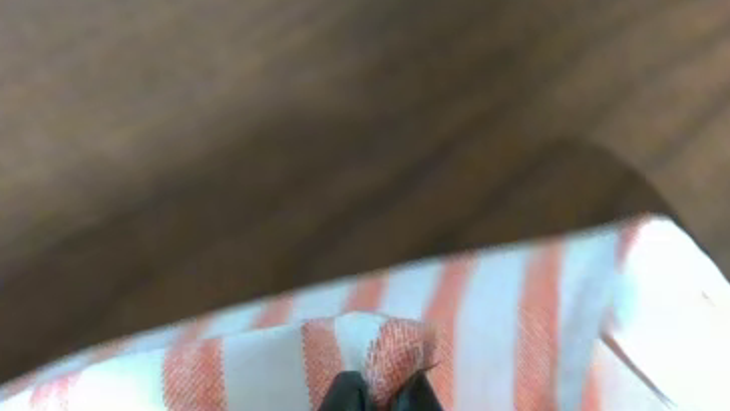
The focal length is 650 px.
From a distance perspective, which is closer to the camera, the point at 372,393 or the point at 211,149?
the point at 372,393

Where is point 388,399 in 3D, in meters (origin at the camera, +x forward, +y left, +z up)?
(0.086, -0.003, -0.025)

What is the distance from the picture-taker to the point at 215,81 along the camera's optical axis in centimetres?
18.4

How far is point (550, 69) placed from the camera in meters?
0.176

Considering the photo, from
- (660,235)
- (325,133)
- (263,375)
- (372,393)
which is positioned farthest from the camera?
(325,133)

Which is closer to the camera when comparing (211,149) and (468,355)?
(468,355)

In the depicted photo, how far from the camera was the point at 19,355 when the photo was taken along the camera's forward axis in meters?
0.185

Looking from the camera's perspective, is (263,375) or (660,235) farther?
(660,235)

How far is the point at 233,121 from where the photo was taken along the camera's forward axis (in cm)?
18.3

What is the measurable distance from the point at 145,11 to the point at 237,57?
31 mm

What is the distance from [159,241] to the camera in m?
0.183

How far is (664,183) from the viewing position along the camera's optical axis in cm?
17.1

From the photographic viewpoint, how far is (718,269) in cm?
16.6

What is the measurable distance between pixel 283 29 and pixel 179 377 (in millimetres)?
99

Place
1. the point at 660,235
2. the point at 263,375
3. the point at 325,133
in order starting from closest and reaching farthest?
1. the point at 263,375
2. the point at 660,235
3. the point at 325,133

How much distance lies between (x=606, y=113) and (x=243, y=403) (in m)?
0.118

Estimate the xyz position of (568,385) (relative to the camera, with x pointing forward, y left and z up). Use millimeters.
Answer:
(148, -47, -41)

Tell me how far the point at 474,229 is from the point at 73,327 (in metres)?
0.114

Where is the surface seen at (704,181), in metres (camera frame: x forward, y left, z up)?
(0.170, -0.091, 0.006)

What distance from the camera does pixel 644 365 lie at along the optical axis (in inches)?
5.93

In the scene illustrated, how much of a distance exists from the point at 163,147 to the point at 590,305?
0.397 feet

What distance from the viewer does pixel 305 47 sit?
0.183 meters
